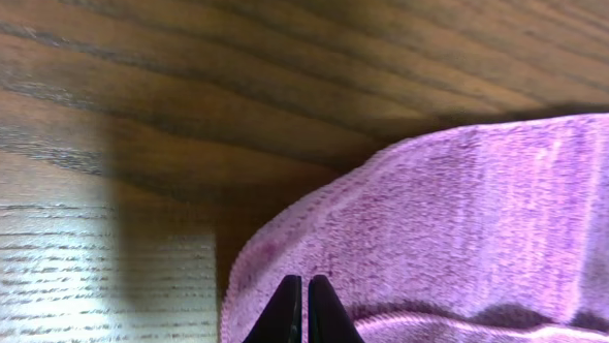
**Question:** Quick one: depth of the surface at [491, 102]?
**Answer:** 0.143 m.

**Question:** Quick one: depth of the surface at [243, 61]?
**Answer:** 0.104 m.

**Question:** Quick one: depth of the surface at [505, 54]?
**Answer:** 0.141 m.

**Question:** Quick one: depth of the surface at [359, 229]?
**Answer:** 0.126 m.

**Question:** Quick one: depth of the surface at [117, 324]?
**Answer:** 0.104 m.

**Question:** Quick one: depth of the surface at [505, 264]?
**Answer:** 0.159 m.

